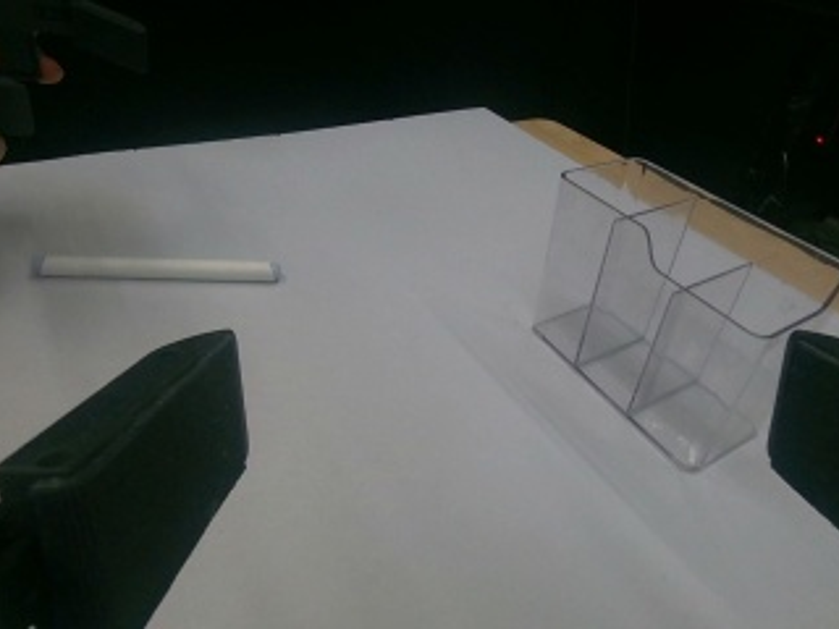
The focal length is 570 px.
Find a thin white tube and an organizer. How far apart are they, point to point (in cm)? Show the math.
Thin white tube: pixel (58, 266), depth ≈ 35.0 cm
Organizer: pixel (633, 321), depth ≈ 27.5 cm
Gap in the image plane ≈ 33.1 cm
Depth gap = 35.0 - 27.5 = 7.5 cm
Distance = √(gap in the image plane² + depth gap²) = √(33.1² + 7.5²) = 33.9 cm
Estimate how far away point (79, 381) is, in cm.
28.6
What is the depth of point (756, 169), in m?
1.889
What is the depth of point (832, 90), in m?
1.895
